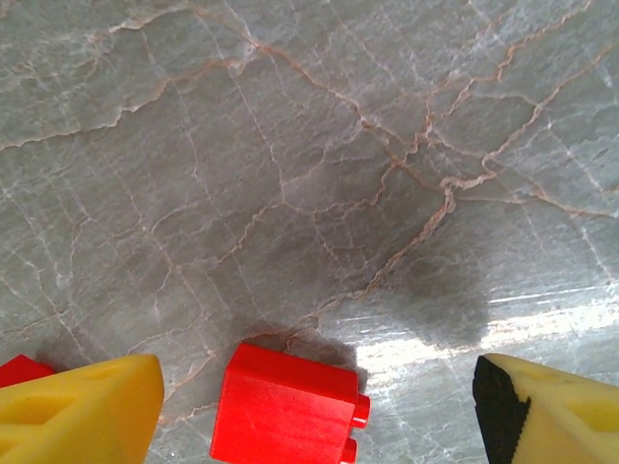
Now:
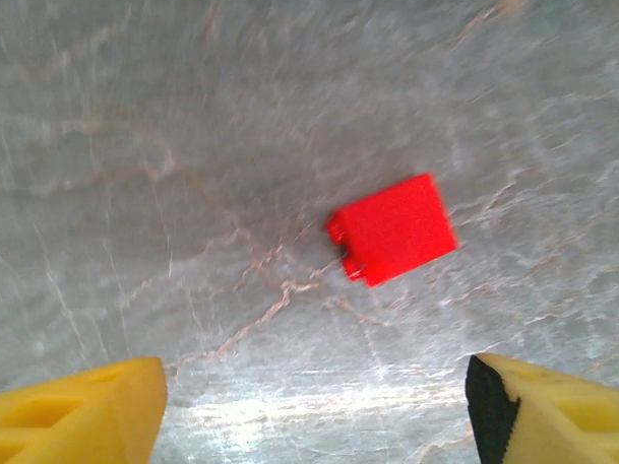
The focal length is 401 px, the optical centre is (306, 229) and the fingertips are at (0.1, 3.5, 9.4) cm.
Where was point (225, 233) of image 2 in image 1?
[345, 126]
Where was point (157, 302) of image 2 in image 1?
[275, 237]
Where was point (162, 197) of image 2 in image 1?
[251, 95]
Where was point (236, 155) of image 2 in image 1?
[339, 5]
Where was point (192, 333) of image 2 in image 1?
[328, 271]
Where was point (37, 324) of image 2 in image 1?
[144, 286]
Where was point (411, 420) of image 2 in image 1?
out of view
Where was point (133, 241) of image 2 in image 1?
[228, 163]
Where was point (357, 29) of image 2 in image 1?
out of view
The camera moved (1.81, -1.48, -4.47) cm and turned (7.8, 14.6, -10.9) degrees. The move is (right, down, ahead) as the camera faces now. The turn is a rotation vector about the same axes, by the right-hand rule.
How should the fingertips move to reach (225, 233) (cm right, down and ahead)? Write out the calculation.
Match in image 1: (345, 126)
Lens distortion: small
Without the rotation = (345, 126) rotated by (-7.8, -14.6, 10.9) degrees = (256, 182)
Shift in y = 182 - 233 = -51 px
Pixels from centre = 182 - 229 = -47 px
Depth = (focal length × move down - pixels from centre × move ahead) / shift = (401 × (-1.48) - (-47) × (-4.47)) / (-51) = (-593.48 - 210.09) / (-51) = -803.57 / (-51) = 15.8 cm
Right of the camera = (x - centre x) × depth / focal length = (225 - 306) × 15.8 / 401 = -3.2 cm
Down from the camera = (y - centre y) × depth / focal length = (233 - 229) × 15.8 / 401 = 0.2 cm
Offset = (right, down, depth) - fingertips = (-3.2, 0.2, 15.8) - (0.1, 3.5, 9.4) = (-3.3, -3.3, 6.4) cm
Between the fingers? no
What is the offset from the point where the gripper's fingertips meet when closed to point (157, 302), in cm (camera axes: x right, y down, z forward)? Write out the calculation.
Match in image 1: (275, 237)
Lens distortion: small
Without the rotation = (275, 237) rotated by (-7.8, -14.6, 10.9) degrees = (161, 277)
Shift in y = 277 - 302 = -25 px
Pixels from centre = 277 - 229 = 48 px
Depth = (focal length × move down - pixels from centre × move ahead) / shift = (401 × (-1.48) - 48 × (-4.47)) / (-25) = (-593.48 - (-214.56)) / (-25) = -378.92 / (-25) = 15.2 cm
Right of the camera = (x - centre x) × depth / focal length = (157 - 306) × 15.2 / 401 = -5.6 cm
Down from the camera = (y - centre y) × depth / focal length = (302 - 229) × 15.2 / 401 = 2.8 cm
Offset = (right, down, depth) - fingertips = (-5.6, 2.8, 15.2) - (0.1, 3.5, 9.4) = (-5.7, -0.7, 5.8) cm
Between the fingers? no
